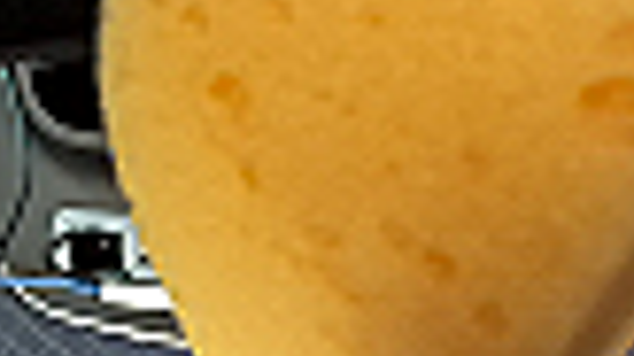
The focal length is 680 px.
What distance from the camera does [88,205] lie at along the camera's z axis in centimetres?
43.8

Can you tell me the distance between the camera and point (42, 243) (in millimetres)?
459

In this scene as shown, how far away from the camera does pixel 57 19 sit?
0.204 meters

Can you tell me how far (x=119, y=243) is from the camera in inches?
17.13

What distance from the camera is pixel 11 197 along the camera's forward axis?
1.510 feet

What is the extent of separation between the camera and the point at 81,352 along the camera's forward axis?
0.910 meters
